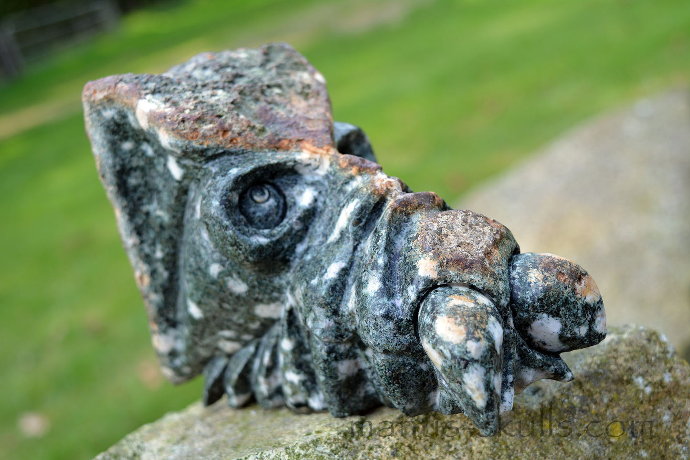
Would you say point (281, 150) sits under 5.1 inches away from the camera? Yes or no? No
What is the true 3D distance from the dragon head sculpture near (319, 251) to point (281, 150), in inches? 1.4
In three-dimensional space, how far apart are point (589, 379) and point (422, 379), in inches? 2.3
